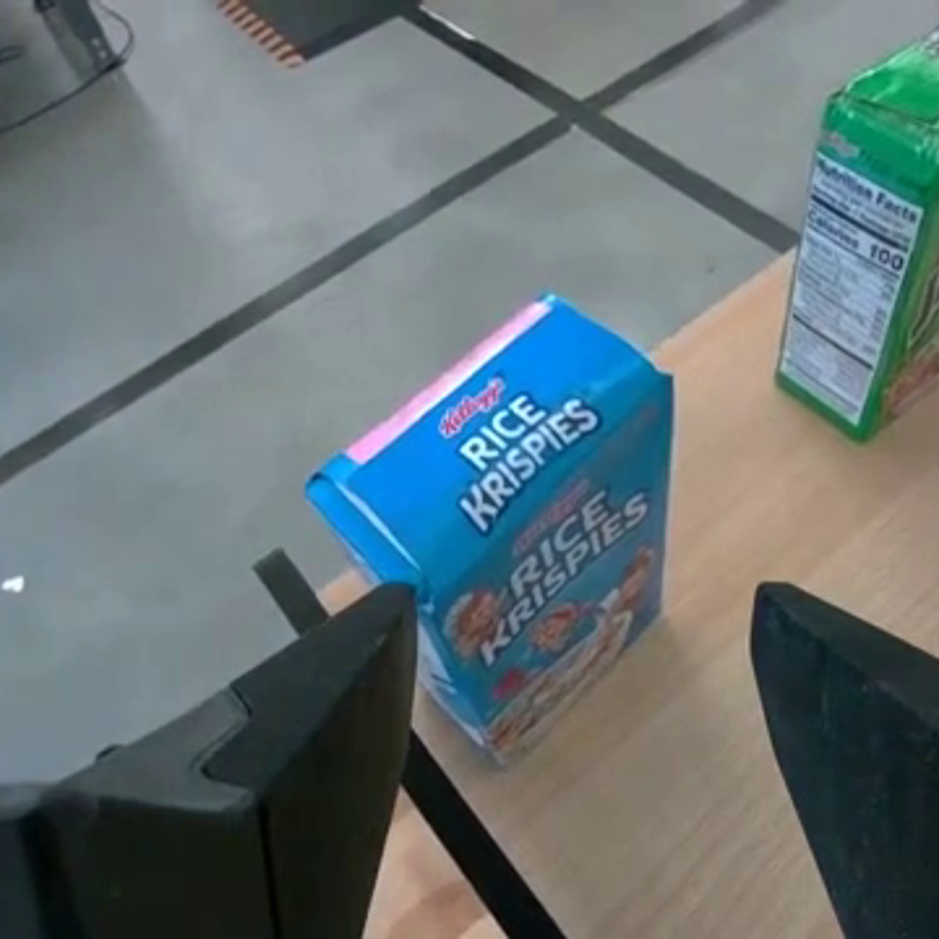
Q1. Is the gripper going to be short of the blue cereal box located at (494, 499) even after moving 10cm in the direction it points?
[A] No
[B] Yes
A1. A

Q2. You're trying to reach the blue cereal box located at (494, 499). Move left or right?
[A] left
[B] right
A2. A

